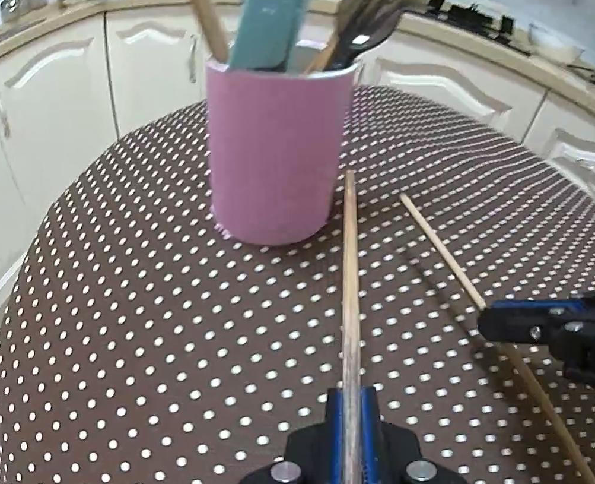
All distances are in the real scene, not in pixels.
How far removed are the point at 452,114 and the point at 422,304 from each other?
33.7cm

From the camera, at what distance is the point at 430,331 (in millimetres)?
195

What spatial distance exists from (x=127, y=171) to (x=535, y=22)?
125.9 centimetres

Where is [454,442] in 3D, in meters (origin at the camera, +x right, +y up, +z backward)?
(0.075, -0.096, -0.147)

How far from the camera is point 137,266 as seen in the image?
213 mm

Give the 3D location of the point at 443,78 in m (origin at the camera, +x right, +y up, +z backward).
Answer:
(0.285, 0.355, -0.668)

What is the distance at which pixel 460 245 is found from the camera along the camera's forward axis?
0.823 ft

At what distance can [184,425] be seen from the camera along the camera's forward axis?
14.8 cm

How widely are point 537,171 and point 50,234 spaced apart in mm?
494

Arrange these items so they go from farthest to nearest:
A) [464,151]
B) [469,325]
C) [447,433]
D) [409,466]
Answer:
[464,151] → [469,325] → [447,433] → [409,466]

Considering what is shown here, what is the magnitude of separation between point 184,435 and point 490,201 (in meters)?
0.304

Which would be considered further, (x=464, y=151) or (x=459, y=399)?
(x=464, y=151)

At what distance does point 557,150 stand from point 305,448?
82.3cm

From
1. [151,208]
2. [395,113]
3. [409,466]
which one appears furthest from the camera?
[395,113]

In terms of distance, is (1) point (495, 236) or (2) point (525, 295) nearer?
(2) point (525, 295)

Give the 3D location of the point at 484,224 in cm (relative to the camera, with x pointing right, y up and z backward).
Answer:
(15.3, 1.9, -27.4)

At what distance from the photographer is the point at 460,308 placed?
208 millimetres

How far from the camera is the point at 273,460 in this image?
0.139m

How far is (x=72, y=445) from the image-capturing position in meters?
0.133

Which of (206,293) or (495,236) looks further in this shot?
(495,236)

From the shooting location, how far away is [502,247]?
0.256 meters

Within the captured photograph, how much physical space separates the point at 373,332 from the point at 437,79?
26.43 inches

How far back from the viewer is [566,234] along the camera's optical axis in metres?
0.286
